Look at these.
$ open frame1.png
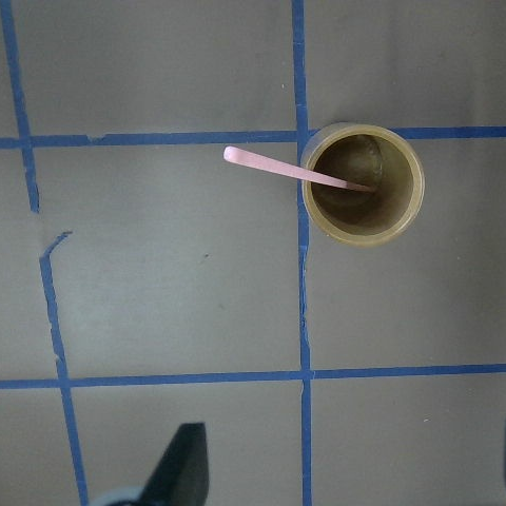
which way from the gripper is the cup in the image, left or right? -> right
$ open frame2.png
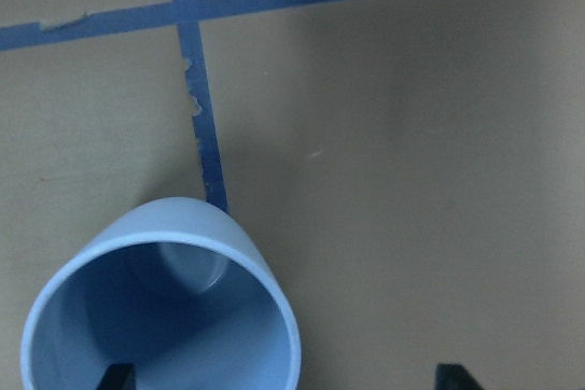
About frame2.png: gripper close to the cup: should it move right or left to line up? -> left
